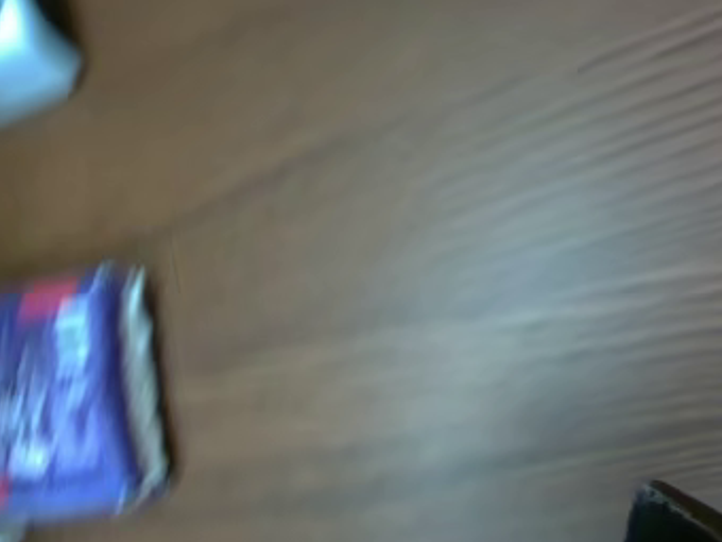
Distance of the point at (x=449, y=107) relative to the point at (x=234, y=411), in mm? I'd say 216mm.
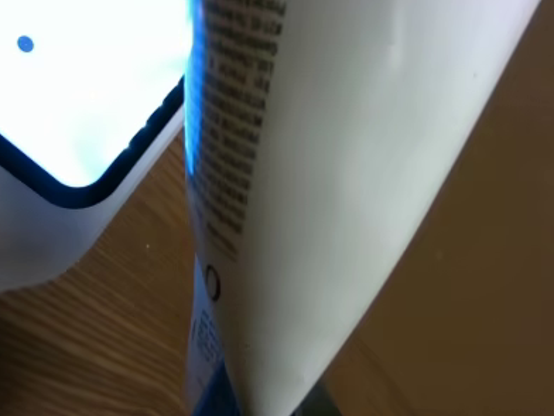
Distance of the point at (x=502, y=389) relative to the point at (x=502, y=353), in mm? I'd say 92mm.
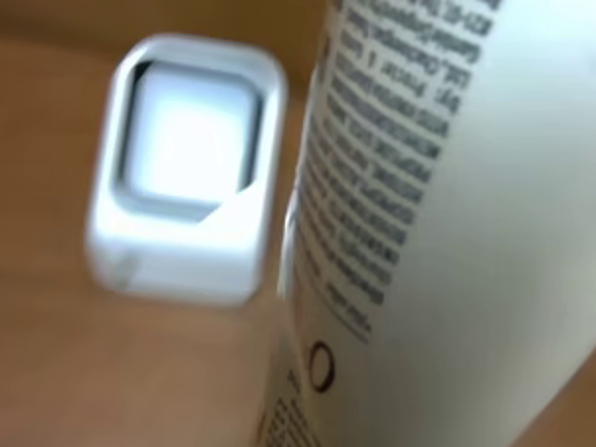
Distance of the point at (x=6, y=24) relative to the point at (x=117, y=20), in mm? I'd say 76mm.
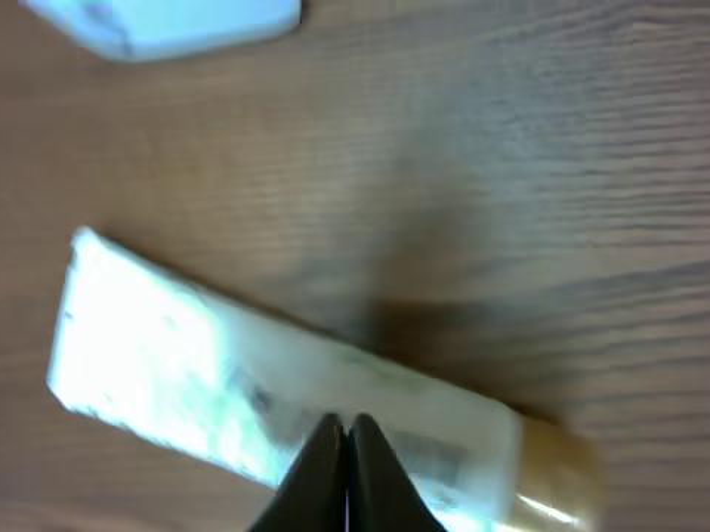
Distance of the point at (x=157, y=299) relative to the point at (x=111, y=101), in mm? I'd say 89mm.
